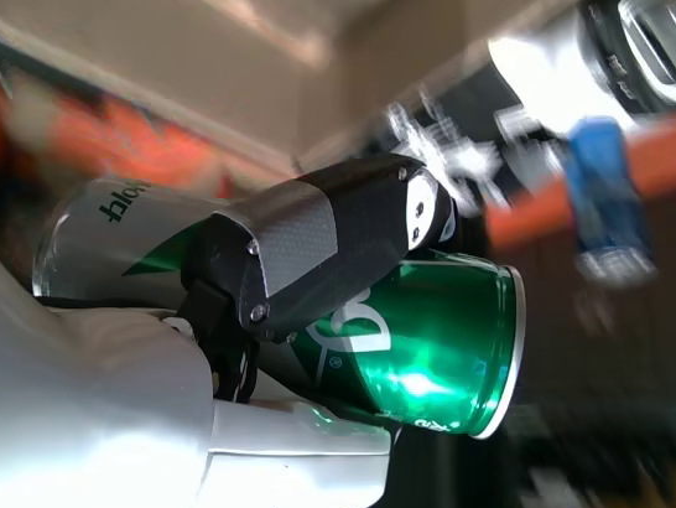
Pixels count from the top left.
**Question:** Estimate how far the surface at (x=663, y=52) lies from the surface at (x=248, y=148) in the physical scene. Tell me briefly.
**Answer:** Roughly 20.6 cm in a straight line.

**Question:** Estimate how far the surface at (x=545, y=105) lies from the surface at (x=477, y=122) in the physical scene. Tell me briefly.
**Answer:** Roughly 3.5 cm in a straight line.

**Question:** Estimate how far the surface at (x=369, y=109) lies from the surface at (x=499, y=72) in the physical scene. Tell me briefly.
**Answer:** Roughly 7.2 cm in a straight line.

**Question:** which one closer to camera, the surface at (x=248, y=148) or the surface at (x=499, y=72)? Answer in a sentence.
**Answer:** The surface at (x=499, y=72) is in front.

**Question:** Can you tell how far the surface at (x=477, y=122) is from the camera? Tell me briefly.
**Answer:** About 25.6 cm from the camera.

